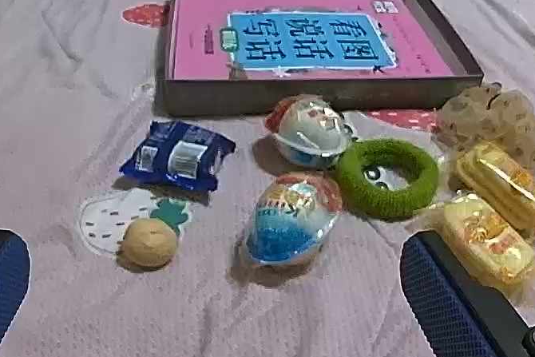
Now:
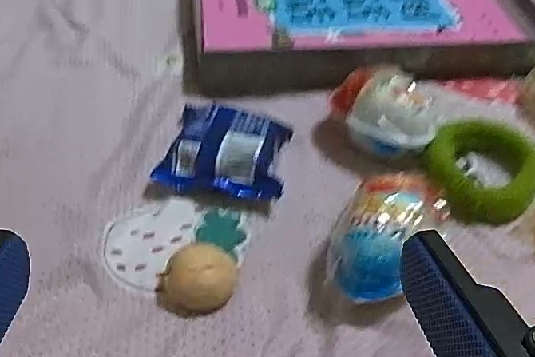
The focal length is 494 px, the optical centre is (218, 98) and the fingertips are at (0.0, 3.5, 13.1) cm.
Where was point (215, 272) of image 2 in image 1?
[158, 236]
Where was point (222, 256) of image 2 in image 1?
[167, 229]
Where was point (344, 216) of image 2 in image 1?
[258, 202]
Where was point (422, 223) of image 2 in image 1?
[314, 209]
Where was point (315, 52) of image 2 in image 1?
[262, 84]
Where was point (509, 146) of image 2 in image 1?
[414, 161]
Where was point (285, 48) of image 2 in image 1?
[239, 80]
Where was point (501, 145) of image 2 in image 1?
[407, 161]
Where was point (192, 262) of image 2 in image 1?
[142, 228]
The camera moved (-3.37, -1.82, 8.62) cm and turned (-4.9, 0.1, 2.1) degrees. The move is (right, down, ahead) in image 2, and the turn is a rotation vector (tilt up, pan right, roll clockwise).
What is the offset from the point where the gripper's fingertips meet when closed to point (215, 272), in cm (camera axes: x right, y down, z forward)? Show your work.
In image 1: (158, 236)
Lens distortion: small
Corrected for the turn = (158, 236) rotated by (4.9, -0.1, -2.1) degrees = (163, 194)
Parallax in y = 194 - 272 = -78 px
Pixels from centre = 194 - 98 = 96 px
Depth = (focal length * move down - pixels from centre * move ahead) / parallax = (494 * (-1.82) - 96 * 8.62) / (-78) = (-899.08 - 827.52) / (-78) = -1726.6 / (-78) = 22.1 cm
Right of the camera ~ -0.1 cm
Down from the camera ~ 8.2 cm
Offset = (right, down, depth) - fingertips = (-0.1, 8.2, 22.1) - (0.0, 3.5, 13.1) = (-0.1, 4.7, 9.0) cm
Is that point where the fingertips would close? no
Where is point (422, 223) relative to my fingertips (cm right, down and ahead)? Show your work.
In image 1: (314, 209)
Lens distortion: too large to triangulate
Depth by eye ~ 20.4 cm
Right of the camera ~ 9.1 cm
Down from the camera ~ 5.6 cm
Offset = (right, down, depth) - fingertips = (9.1, 5.6, 20.4) - (0.0, 3.5, 13.1) = (9.1, 2.1, 7.3) cm
Is that point where the fingertips would close? no
